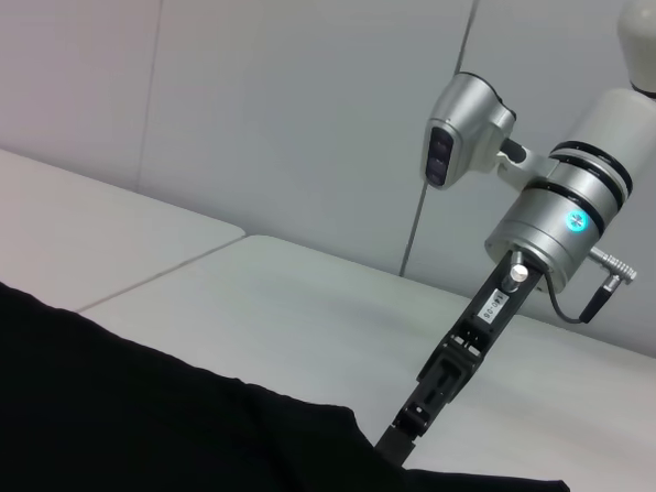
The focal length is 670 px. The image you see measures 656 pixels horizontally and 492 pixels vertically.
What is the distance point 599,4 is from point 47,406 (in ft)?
2.162

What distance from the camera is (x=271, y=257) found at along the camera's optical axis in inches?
31.56

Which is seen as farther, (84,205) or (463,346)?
(84,205)

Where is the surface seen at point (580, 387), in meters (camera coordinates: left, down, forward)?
(-0.238, 0.134, 0.637)

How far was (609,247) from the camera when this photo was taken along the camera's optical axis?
2.522ft

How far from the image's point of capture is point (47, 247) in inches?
26.49

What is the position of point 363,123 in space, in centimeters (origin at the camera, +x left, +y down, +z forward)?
(-4.4, -15.0, 82.4)

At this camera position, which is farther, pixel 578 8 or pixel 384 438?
pixel 578 8

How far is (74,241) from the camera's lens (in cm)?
70.2

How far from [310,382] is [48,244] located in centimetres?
32.1

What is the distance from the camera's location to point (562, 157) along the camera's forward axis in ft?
1.536

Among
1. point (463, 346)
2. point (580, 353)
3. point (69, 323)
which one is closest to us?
point (463, 346)

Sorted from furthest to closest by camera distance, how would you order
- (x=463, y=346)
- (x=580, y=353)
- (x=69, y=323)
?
(x=580, y=353) > (x=69, y=323) > (x=463, y=346)

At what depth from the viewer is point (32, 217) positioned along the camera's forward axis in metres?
0.743

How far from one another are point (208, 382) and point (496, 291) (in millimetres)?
210

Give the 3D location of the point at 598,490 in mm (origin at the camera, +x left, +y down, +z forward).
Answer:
(-190, 172, 475)

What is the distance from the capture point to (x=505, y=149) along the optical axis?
48.7 cm

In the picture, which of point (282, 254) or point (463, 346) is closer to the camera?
point (463, 346)

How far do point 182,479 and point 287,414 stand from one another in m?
0.097

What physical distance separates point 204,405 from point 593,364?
437mm

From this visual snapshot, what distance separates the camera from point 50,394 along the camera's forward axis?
0.426 meters

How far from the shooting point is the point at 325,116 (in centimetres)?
83.6

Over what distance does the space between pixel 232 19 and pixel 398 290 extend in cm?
39.5
